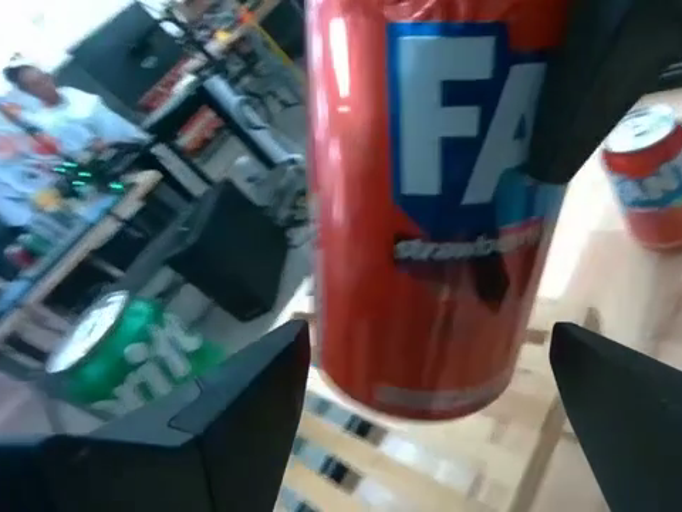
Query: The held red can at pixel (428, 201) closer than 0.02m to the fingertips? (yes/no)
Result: No.
